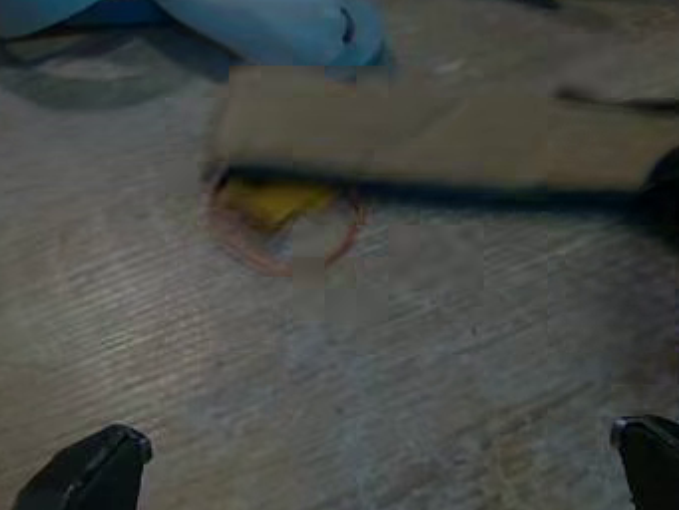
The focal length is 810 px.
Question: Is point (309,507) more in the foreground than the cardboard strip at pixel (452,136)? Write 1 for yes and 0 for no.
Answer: 1

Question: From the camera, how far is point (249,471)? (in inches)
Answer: 6.3

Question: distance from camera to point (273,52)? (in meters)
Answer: 0.252

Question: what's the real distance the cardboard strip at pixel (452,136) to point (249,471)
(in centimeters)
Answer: 11.0

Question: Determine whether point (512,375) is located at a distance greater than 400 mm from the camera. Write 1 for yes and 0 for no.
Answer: 0

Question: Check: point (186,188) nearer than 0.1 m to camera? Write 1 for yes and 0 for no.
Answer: 0

